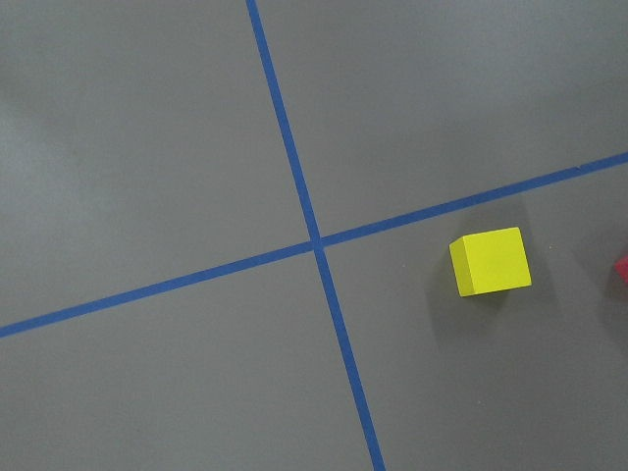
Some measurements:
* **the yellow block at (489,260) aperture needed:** 6 centimeters
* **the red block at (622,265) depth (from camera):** 43 centimeters
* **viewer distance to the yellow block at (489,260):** 39 centimeters
